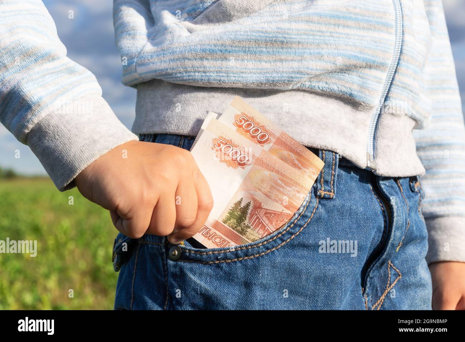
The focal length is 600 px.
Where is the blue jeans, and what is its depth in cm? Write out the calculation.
Location: (299, 255)
Endpoints: (118, 278), (425, 234)
Size in the image = √((425 - 118)² + (278 - 234)²) = 310 px
Actual size ≈ 21.2 cm
Depth = focal length × actual size / size in the image = 600 × 21.2 / 310 = 41.0 cm
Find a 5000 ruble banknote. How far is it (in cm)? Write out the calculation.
Location: (245, 187)
Endpoints: (209, 120), (268, 234)
Size in the image = √((268 - 209)² + (234 - 120)²) = 128 px
Actual size ≈ 8.7 cm
Depth = focal length × actual size / size in the image = 600 × 8.7 / 128 = 40.8 cm
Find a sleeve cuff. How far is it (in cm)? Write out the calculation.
Location: (76, 137)
Endpoints: (40, 161), (114, 113)
Size in the image = √((114 - 40)² + (161 - 113)²) = 88 px
Actual size ≈ 5.3 cm
Depth = focal length × actual size / size in the image = 600 × 5.3 / 88 = 36.1 cm
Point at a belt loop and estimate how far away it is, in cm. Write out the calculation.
Location: (327, 175)
Endpoints: (324, 198), (330, 151)
Size in the image = √((330 - 324)² + (198 - 151)²) = 47 px
Actual size ≈ 3.3 cm
Depth = focal length × actual size / size in the image = 600 × 3.3 / 47 = 42.1 cm
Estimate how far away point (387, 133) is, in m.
0.453
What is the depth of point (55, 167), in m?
0.368
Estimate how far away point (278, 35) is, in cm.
41.3
